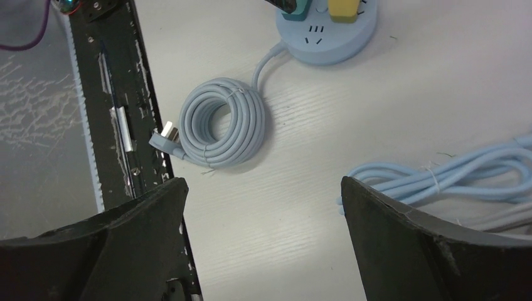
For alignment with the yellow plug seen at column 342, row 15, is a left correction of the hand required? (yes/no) No.
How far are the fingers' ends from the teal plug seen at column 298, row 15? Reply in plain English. Distance from the fingertips to the teal plug seen at column 298, row 15: 21.7 cm.
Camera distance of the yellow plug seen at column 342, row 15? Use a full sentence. The camera depth at the yellow plug seen at column 342, row 15 is 26.8 cm.
